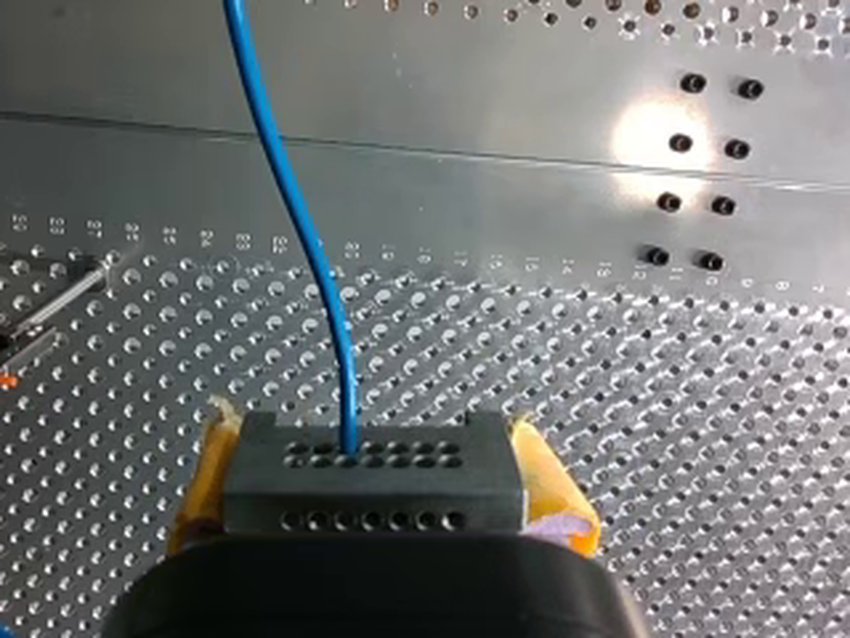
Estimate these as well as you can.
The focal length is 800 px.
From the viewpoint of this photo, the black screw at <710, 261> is 44 cm away.
